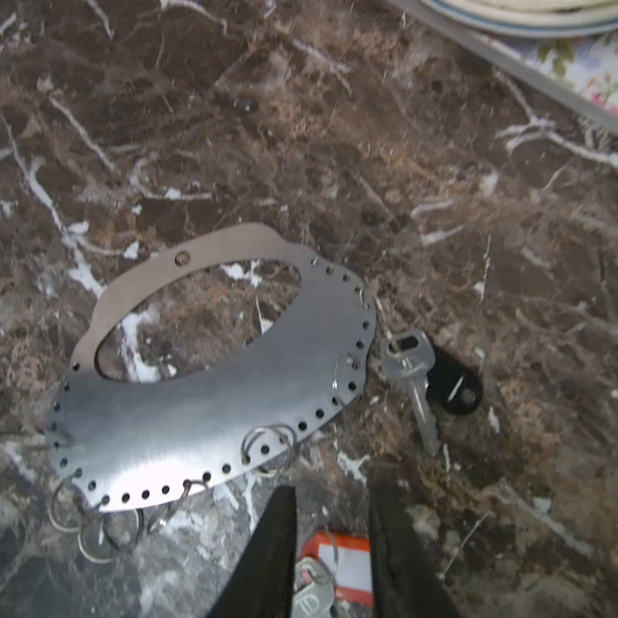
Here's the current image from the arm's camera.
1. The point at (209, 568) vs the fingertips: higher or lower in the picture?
lower
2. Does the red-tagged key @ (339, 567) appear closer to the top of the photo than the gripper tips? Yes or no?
no
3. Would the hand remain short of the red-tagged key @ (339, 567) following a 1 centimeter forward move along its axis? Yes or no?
yes
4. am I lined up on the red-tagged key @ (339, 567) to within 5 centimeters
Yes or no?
no
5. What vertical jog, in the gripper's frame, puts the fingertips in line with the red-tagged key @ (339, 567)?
down 7.0 centimeters
